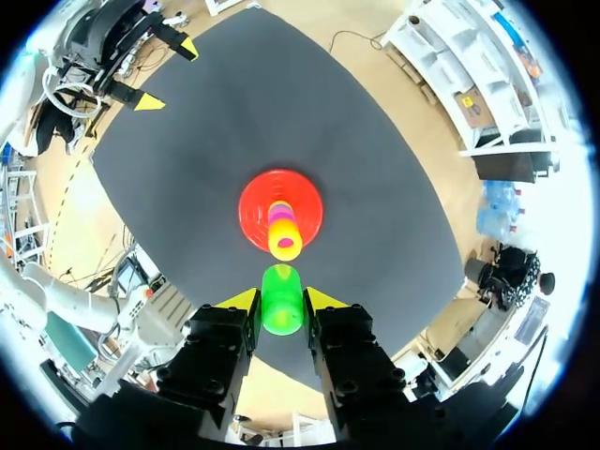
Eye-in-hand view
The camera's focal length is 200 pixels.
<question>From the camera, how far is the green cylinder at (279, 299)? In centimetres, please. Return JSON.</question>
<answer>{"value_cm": 10.0}</answer>
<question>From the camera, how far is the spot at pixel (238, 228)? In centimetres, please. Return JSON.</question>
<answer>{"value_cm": 41.1}</answer>
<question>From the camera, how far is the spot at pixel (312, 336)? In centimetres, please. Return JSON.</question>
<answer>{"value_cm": 8.3}</answer>
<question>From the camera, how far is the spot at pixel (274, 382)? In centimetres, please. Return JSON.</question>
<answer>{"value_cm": 122.9}</answer>
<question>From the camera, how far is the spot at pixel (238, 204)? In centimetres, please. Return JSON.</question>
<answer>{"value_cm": 40.3}</answer>
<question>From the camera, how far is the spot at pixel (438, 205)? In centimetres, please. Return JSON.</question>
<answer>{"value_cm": 43.3}</answer>
